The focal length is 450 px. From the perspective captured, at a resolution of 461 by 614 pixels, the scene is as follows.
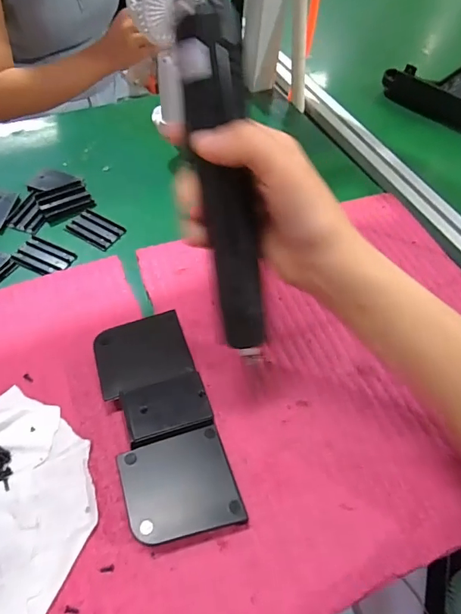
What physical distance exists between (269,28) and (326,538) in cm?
58.0

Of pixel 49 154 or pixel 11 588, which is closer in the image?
pixel 11 588

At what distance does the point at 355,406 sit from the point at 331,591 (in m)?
0.13

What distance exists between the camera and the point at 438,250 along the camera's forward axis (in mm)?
469

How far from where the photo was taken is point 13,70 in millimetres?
674

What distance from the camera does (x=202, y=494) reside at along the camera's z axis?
11.70 inches

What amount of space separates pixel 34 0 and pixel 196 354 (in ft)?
2.23

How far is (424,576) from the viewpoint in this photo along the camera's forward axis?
0.88 metres

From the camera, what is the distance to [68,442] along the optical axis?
32.4cm

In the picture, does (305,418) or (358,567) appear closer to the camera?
(358,567)

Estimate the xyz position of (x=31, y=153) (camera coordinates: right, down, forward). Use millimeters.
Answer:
(-243, -188, 529)

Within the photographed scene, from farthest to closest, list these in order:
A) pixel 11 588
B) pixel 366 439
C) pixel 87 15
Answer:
1. pixel 87 15
2. pixel 366 439
3. pixel 11 588

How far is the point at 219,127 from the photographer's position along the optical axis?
0.741 ft

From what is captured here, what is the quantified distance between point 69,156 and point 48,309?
236mm

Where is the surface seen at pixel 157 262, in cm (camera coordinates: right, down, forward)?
(-7.1, -4.4, 43.2)

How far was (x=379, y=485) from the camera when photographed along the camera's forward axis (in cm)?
32.8

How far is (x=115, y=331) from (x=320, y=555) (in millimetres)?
211

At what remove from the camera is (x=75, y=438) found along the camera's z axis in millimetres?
326

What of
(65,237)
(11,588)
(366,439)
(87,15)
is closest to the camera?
(11,588)

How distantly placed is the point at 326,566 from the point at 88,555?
0.15 m

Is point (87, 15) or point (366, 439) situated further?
point (87, 15)

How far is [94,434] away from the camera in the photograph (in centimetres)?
33.1

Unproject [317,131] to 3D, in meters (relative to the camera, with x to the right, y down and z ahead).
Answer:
(0.120, -0.245, 0.607)
